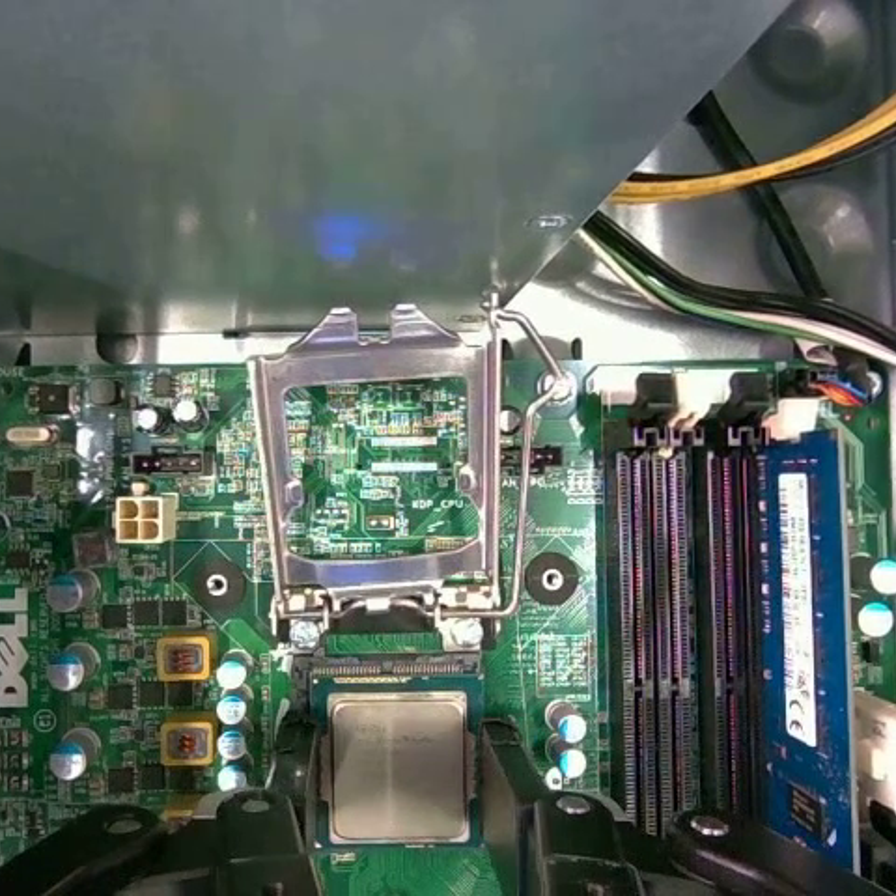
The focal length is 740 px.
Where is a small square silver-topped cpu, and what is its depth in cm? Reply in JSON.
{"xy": [398, 745], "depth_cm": 16.0}
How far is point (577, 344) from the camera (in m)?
0.177
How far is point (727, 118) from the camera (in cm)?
18.2
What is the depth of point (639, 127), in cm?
7.5
